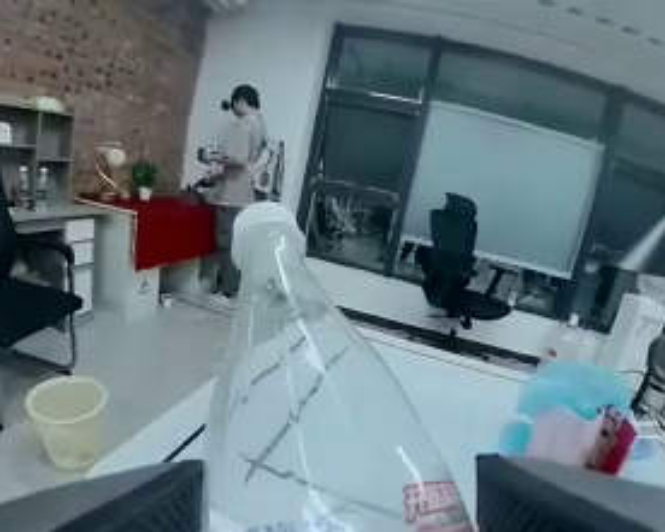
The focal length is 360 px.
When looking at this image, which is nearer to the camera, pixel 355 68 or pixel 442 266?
pixel 442 266

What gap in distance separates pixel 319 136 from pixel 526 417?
313.1cm

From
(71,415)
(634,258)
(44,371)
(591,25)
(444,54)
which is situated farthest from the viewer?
(444,54)

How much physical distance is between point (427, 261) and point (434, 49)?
1881 mm

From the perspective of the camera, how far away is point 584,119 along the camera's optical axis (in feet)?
9.030

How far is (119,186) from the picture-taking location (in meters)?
2.462

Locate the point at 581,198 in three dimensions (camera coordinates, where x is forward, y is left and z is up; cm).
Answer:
(282.4, -216.6, 61.2)

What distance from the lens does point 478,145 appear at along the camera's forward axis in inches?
116.69

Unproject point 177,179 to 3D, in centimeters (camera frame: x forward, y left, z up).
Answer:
(316.1, 141.1, 80.3)

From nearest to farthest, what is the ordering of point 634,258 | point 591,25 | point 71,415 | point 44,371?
point 634,258, point 71,415, point 44,371, point 591,25

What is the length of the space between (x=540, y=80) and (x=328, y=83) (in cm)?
186.9

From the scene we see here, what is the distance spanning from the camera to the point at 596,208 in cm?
278.3

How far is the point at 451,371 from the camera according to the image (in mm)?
642

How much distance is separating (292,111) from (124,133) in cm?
134.7

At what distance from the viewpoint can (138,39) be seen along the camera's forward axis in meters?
2.256

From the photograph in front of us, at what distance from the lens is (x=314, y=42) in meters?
2.833

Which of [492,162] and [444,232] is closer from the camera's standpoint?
[444,232]

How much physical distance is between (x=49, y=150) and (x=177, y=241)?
3.277 feet

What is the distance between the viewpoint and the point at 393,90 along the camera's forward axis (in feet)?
10.012

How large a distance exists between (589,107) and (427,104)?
1.455 meters

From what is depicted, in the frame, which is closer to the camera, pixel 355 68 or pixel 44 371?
pixel 44 371

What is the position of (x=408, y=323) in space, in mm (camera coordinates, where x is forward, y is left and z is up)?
(3059, -650, -492)

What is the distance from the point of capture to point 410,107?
301.2 centimetres
